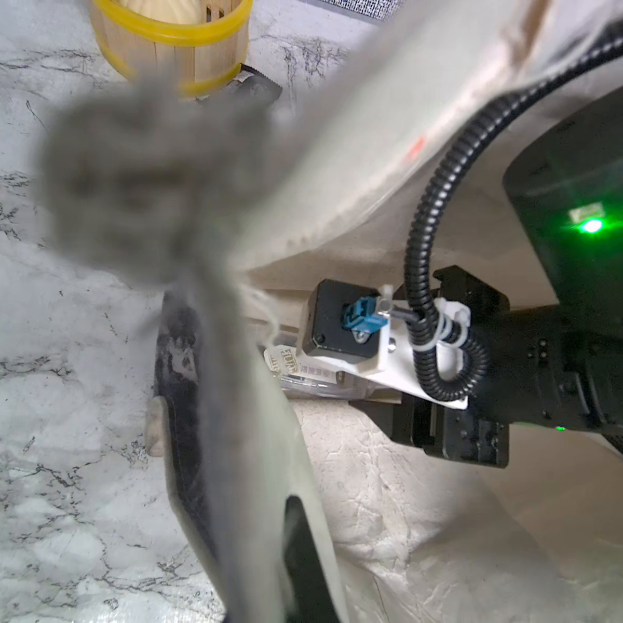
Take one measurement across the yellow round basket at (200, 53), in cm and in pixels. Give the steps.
Physical size ≈ 14.4 cm
Edge pixels: (99, 48), (246, 48)
Apparent size = 246 - 99 = 147 px
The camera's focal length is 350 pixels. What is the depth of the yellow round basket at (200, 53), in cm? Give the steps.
Depth = focal length · physical size / apparent size = 350 · 14.4 / 147 = 34.3 cm
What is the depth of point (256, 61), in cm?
39.8
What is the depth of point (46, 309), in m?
0.279
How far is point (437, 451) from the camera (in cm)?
16.6
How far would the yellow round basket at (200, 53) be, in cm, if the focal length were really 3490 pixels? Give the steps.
Depth = focal length · physical size / apparent size = 3490 · 14.4 / 147 = 341.9 cm
